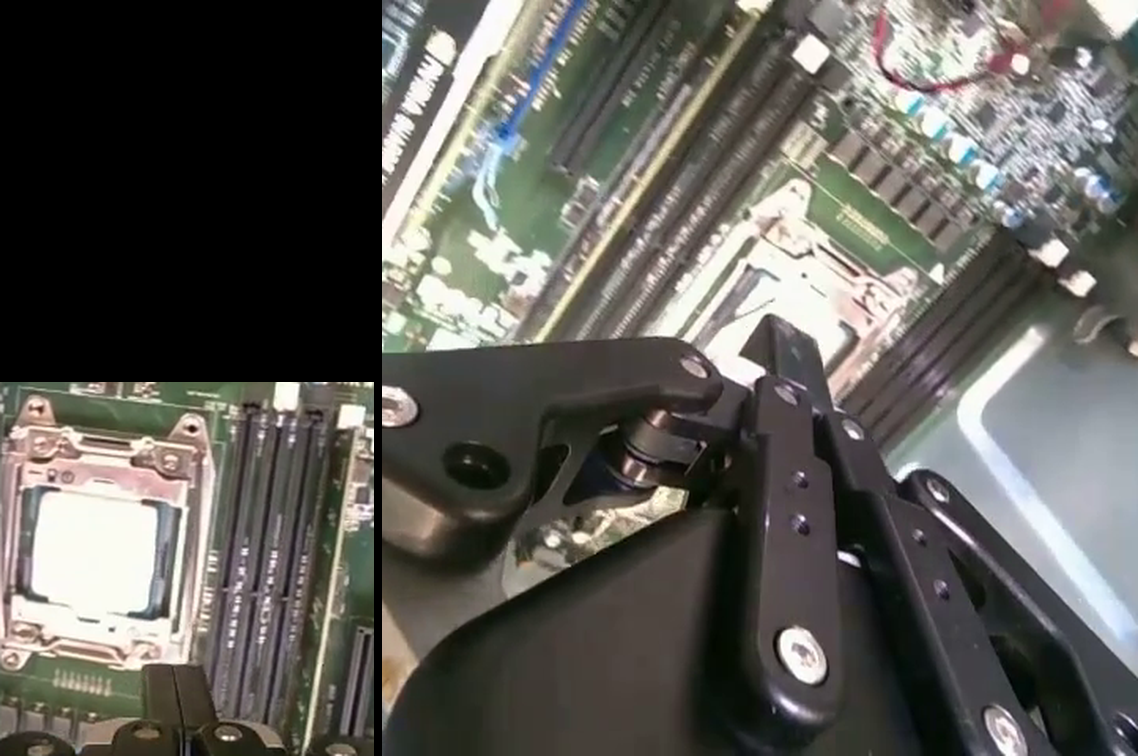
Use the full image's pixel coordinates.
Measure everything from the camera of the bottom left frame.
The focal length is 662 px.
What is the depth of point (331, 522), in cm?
21.4
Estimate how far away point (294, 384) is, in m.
0.204
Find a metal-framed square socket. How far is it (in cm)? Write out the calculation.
Pixel: (97, 452)
Opposite edges: (87, 661), (111, 435)
Apparent size = √((111 - 87)² + (661 - 435)²) = 227 px
True size ≈ 8.2 cm
Depth = focal length × true size / apparent size = 662 × 8.2 / 227 = 23.9 cm
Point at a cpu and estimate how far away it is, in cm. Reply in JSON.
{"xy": [90, 549], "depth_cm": 23.1}
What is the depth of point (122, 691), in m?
0.242
